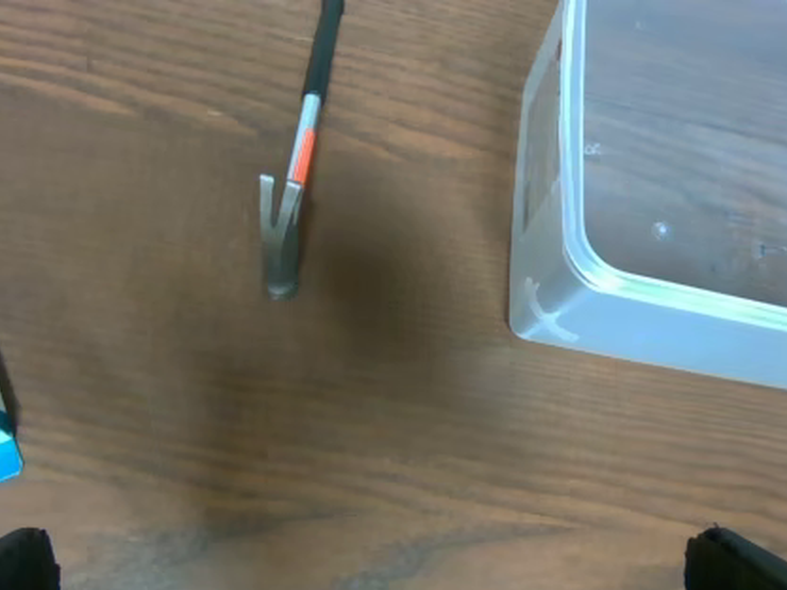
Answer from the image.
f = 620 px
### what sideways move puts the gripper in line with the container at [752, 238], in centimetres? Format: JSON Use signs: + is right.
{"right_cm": 20.5}

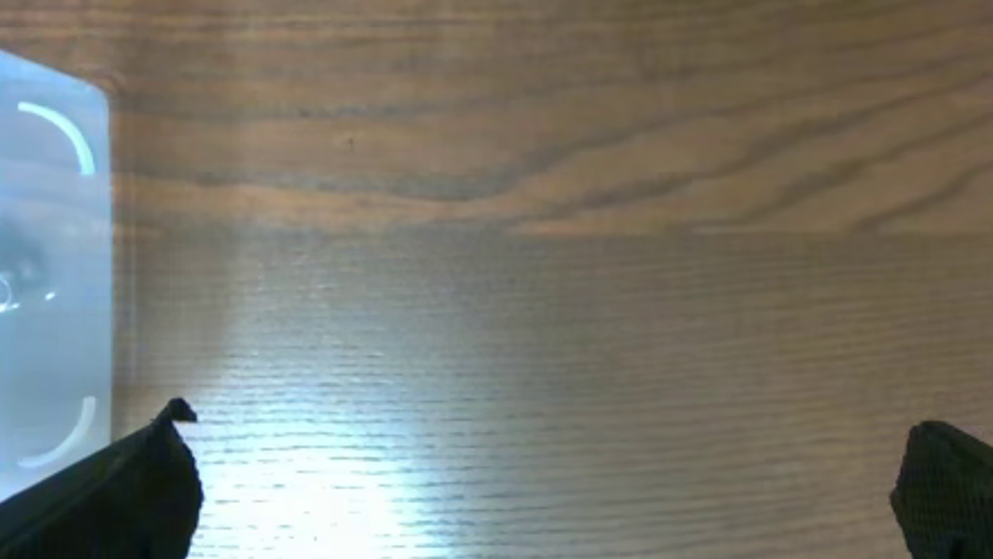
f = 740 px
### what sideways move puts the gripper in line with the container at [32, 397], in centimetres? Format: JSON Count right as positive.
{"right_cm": -20.6}

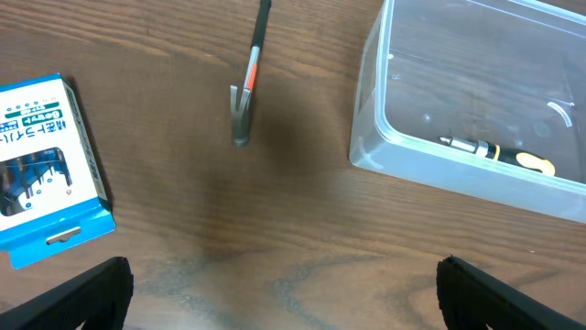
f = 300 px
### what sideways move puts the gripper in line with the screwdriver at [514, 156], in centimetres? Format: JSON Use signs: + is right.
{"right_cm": 23.2}

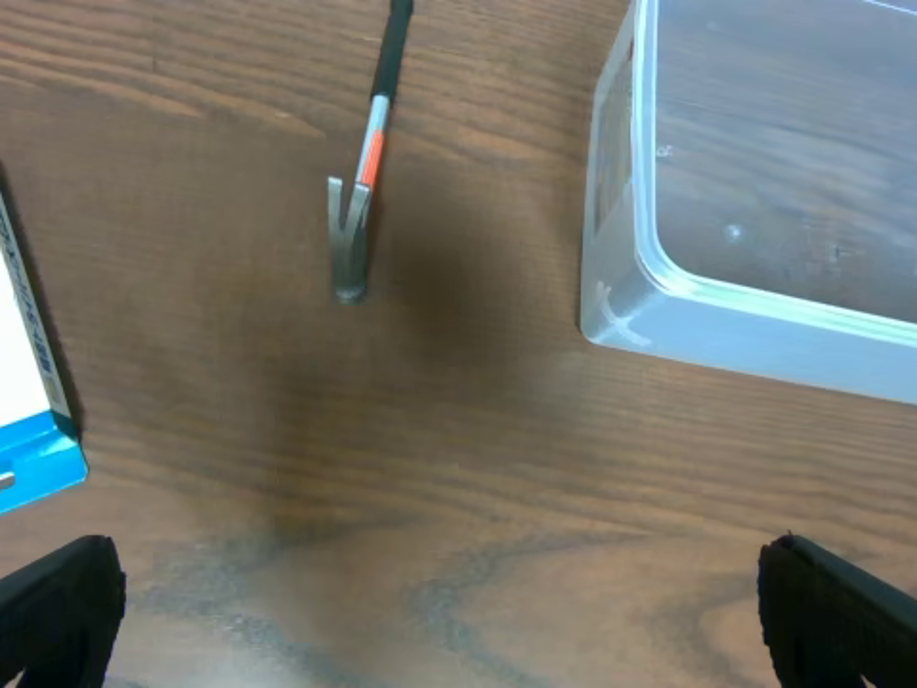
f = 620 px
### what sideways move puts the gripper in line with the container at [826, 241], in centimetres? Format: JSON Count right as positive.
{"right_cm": 20.5}

